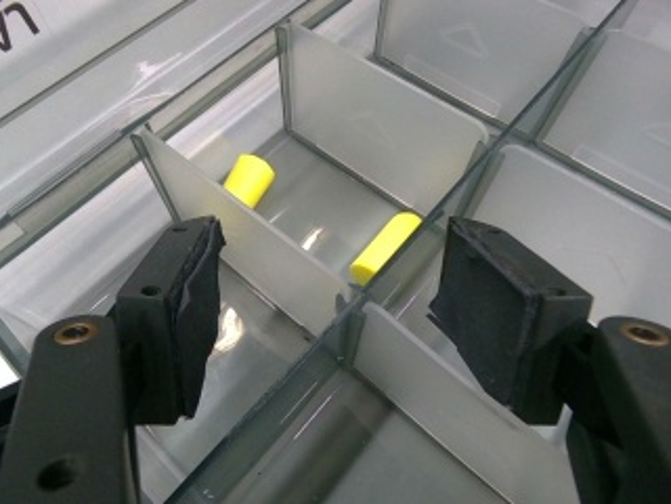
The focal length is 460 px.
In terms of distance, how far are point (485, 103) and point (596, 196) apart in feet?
0.25

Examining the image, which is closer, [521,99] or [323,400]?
[323,400]

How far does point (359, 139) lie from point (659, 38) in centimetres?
10.7

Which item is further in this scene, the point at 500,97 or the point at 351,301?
the point at 500,97

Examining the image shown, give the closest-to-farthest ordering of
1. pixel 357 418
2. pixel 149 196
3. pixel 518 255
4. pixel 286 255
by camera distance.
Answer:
pixel 518 255 → pixel 286 255 → pixel 357 418 → pixel 149 196

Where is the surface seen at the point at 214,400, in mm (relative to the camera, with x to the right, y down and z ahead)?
(-30, 37, 113)

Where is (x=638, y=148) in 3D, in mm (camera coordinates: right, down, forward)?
(85, -29, 134)

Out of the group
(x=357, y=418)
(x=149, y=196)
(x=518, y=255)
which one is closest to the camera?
(x=518, y=255)

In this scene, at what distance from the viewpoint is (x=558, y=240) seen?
4.33 inches

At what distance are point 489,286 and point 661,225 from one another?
0.05 metres

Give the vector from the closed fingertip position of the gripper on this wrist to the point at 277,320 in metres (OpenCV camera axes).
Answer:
(-0.017, 0.016, 0.011)

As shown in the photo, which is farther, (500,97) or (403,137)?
(500,97)

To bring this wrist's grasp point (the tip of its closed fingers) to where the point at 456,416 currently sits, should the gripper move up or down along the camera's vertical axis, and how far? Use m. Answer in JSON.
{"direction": "down", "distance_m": 0.029}

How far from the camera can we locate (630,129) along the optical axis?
13.2 cm

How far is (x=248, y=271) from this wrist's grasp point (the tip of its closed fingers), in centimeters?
2.5

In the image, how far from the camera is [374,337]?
9.0cm

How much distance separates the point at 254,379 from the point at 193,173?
0.177 feet

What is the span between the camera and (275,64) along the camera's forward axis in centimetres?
15.2

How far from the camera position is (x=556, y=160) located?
0.15 metres

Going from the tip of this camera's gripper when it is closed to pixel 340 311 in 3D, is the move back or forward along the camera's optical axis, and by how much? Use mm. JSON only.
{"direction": "back", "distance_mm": 31}

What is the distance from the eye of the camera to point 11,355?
0.07 m

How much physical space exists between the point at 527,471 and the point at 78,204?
10.6cm

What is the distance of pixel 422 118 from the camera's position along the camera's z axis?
0.11m

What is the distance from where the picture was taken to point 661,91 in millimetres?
121

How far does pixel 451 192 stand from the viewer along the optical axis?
0.287 ft

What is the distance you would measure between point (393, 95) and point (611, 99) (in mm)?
64

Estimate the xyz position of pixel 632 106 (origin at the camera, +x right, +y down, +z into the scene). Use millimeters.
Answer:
(79, -39, 127)
